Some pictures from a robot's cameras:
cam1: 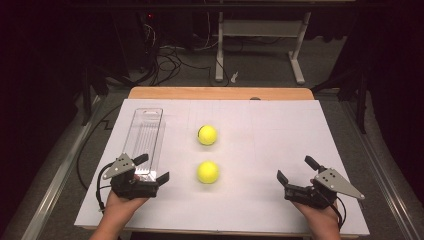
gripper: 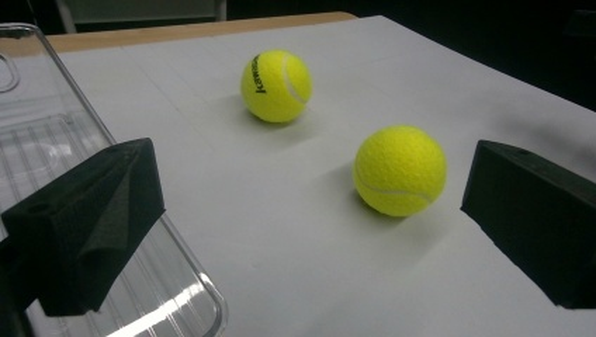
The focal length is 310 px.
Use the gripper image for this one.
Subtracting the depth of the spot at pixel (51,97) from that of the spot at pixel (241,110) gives 7.0 cm.
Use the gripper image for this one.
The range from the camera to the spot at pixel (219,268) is 18.5 cm.
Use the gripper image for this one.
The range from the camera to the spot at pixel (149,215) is 7.9 cm.
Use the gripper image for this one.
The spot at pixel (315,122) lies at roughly 31.8 cm from the camera.
